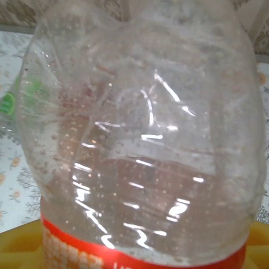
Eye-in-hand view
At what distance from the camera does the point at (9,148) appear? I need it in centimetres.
38.2 cm.

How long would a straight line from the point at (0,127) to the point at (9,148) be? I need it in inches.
1.9 in.

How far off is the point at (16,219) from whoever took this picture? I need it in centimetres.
33.9 cm.

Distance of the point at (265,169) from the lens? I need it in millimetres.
326 mm.

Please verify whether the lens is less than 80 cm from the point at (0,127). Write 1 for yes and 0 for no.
1

